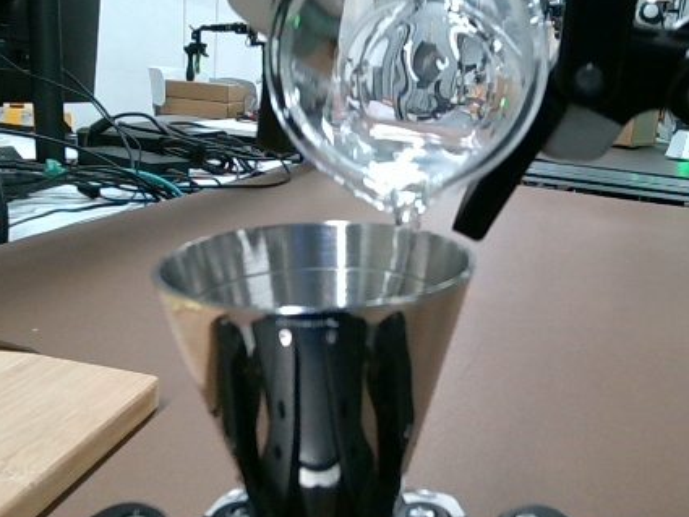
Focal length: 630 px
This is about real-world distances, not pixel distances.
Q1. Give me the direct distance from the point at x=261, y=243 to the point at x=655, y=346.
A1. 17.1 inches.

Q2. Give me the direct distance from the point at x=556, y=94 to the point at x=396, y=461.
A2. 3.8 inches.

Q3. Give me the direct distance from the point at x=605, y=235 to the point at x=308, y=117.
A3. 31.6 inches.

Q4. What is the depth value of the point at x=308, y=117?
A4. 5.7 inches.

